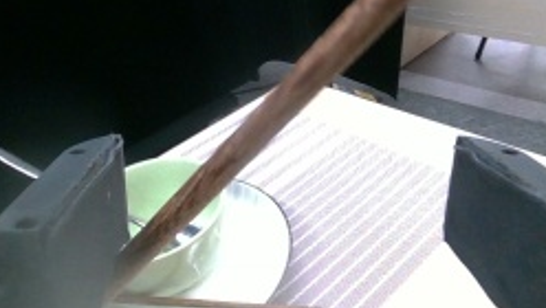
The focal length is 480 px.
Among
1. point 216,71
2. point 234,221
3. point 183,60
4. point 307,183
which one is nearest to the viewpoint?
point 234,221

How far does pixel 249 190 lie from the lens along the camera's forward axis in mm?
421

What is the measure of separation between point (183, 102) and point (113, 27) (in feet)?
1.229

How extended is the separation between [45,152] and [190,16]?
1.971 feet

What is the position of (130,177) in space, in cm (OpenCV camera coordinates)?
(-12.2, 2.0, 40.3)

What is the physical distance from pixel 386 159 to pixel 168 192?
0.214 meters

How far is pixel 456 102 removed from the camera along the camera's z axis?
5.669 ft

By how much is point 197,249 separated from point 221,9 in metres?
1.357

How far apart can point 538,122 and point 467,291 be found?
4.661 ft

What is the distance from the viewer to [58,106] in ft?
4.130

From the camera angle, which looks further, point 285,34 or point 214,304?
point 285,34

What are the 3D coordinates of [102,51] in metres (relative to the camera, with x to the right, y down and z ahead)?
(-0.479, -0.287, 1.299)

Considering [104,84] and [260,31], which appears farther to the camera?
[260,31]

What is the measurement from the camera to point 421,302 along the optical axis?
1.123 feet

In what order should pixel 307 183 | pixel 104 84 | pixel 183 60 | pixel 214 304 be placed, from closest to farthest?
pixel 214 304, pixel 307 183, pixel 104 84, pixel 183 60

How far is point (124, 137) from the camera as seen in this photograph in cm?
145.6

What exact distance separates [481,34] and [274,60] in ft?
2.382

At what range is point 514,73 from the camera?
182.4cm

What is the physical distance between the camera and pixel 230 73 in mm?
1707

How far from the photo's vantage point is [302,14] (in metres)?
1.621

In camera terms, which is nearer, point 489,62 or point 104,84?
point 104,84

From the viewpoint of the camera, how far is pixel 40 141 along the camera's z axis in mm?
1259

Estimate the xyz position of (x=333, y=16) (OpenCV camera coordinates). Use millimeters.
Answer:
(192, -444, 1535)
